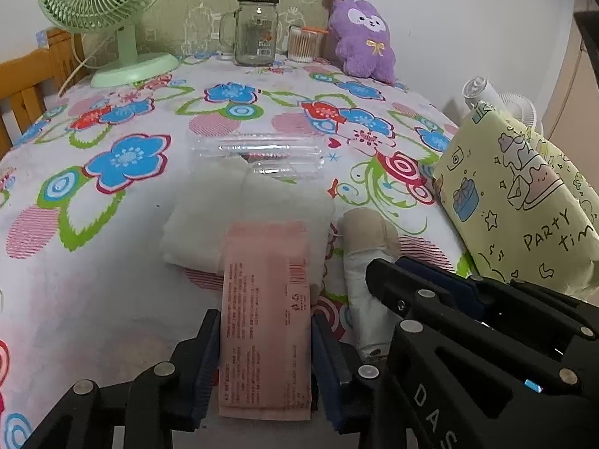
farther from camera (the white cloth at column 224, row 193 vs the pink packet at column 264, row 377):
the white cloth
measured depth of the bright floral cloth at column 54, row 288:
13.2 centimetres
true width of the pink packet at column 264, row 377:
3.7 centimetres
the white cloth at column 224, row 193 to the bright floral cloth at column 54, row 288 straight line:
12.1 centimetres
